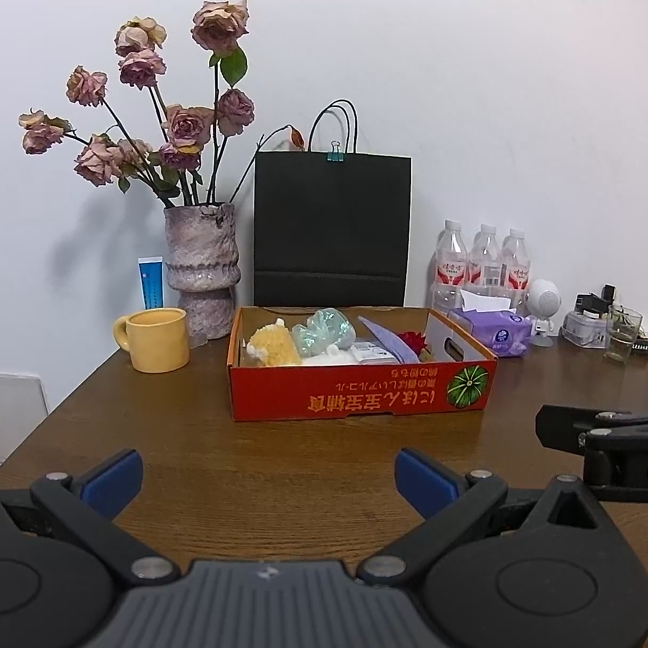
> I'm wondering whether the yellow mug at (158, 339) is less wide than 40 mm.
No
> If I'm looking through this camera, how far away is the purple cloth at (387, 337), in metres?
Approximately 0.54 m
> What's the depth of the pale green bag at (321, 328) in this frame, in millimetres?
Approximately 498 mm
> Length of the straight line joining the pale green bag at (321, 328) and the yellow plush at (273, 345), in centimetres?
Approximately 8 cm
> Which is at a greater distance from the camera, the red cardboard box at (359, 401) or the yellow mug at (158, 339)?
The yellow mug
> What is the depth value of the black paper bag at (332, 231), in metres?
Approximately 0.61 m
